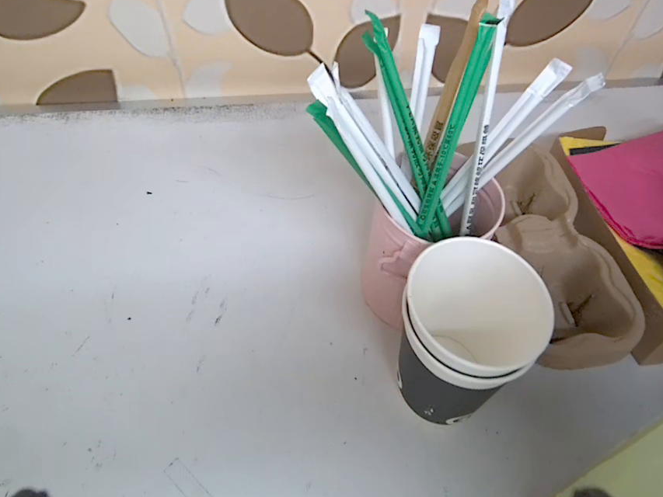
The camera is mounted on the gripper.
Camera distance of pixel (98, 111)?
Approximately 60.2 centimeters
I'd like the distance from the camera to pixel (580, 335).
Approximately 39.6 centimeters
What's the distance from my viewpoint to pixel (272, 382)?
Approximately 41.6 centimeters
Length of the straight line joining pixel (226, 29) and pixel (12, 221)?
Approximately 29.3 centimeters
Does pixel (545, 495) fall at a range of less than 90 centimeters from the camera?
Yep
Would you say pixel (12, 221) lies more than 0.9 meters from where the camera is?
Nope
